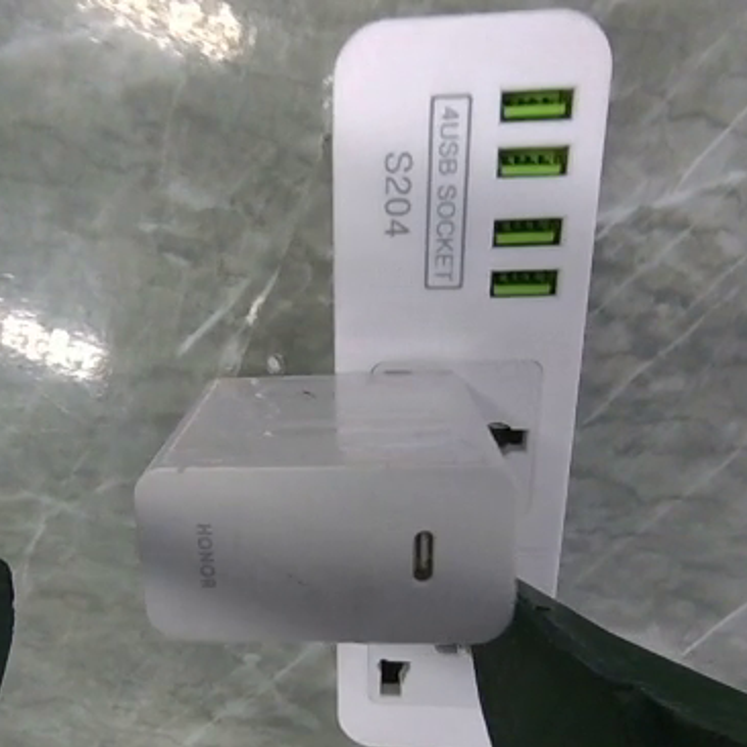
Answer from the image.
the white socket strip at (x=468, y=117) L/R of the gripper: right
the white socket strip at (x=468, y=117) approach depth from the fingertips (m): 0.061
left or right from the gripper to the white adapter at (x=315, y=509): right
